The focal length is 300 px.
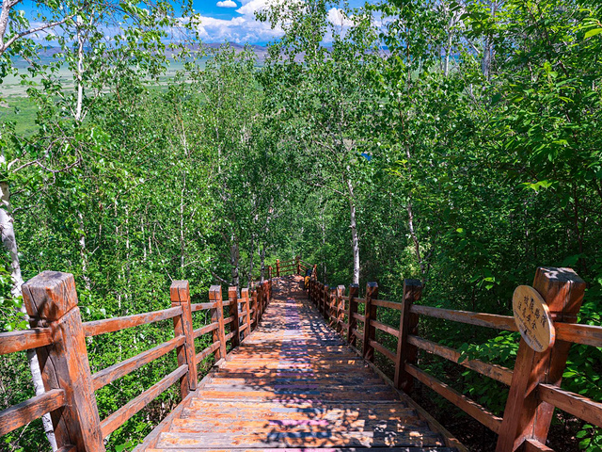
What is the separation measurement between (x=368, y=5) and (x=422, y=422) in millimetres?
11045

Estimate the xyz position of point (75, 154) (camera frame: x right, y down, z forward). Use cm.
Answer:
(-382, -120, 490)

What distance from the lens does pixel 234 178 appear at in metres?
13.6

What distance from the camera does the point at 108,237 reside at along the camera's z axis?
8817mm

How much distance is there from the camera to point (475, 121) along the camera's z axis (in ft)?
16.0

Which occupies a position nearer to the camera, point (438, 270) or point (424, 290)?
point (438, 270)

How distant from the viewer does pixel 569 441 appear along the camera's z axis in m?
4.30

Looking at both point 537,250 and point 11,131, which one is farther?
point 11,131

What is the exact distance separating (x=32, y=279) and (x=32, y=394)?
8.73 m

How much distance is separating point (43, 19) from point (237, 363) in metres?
6.88

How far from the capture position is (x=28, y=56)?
17.3 feet

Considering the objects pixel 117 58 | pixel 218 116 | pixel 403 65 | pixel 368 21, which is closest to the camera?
pixel 403 65

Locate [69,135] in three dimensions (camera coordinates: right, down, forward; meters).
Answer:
(-4.09, -1.60, 5.09)

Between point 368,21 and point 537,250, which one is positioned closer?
point 537,250

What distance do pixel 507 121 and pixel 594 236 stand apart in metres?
1.45

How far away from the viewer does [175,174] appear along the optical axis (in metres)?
11.0

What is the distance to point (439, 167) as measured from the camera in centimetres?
471

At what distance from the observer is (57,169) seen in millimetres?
4875

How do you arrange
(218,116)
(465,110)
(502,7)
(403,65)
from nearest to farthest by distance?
1. (502,7)
2. (465,110)
3. (403,65)
4. (218,116)

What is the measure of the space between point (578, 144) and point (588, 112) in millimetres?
1100

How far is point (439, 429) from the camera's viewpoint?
261 cm

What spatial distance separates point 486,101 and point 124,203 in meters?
8.15

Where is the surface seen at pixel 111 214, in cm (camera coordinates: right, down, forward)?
(-581, -36, 891)
